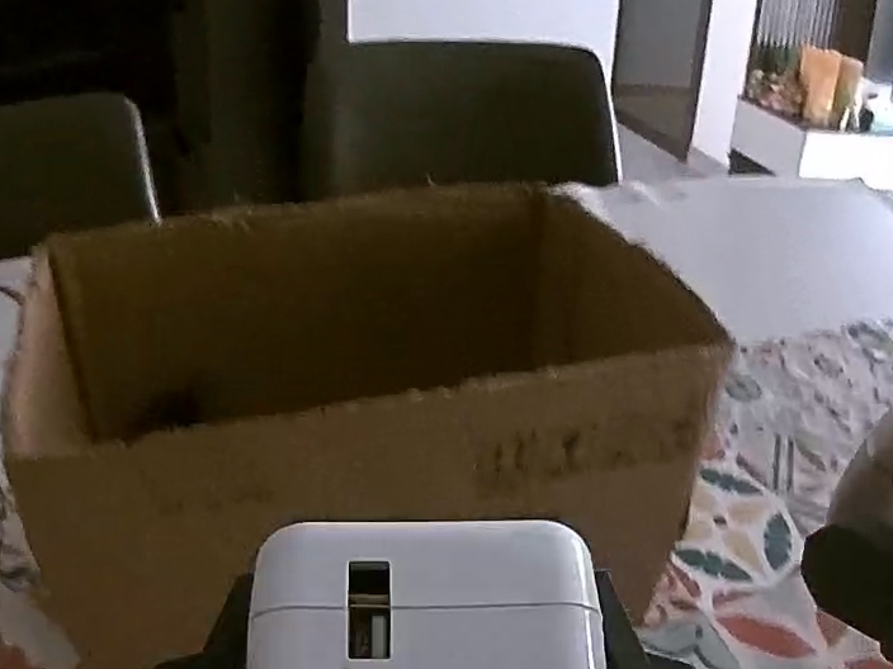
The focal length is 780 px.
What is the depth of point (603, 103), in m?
0.891
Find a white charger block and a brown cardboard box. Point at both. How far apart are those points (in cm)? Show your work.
White charger block: at (404, 648), depth: about 8.9 cm
Brown cardboard box: at (213, 379), depth: about 35.3 cm
Gap in the image plane: about 10.1 cm
Depth gap = 35.3 - 8.9 = 26.4 cm
Straight-line distance = sqrt(gap in the image plane^2 + depth gap^2) = sqrt(10.1^2 + 26.4^2) = 28.3 cm
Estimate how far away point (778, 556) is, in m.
0.368
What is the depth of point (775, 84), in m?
2.465
